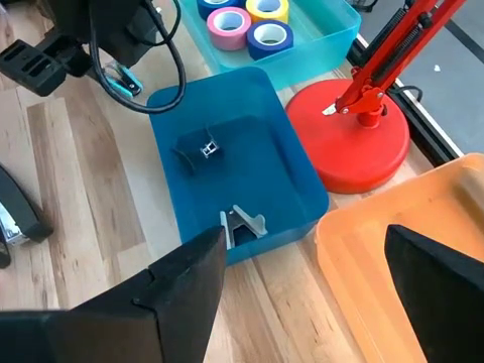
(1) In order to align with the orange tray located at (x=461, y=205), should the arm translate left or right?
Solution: Right
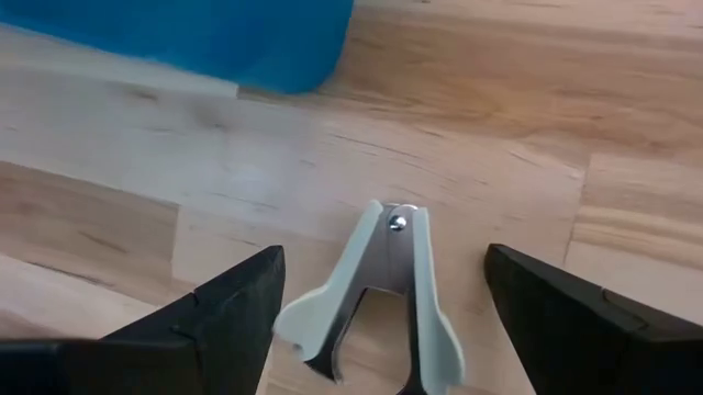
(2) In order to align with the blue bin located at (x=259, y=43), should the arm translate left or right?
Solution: Left
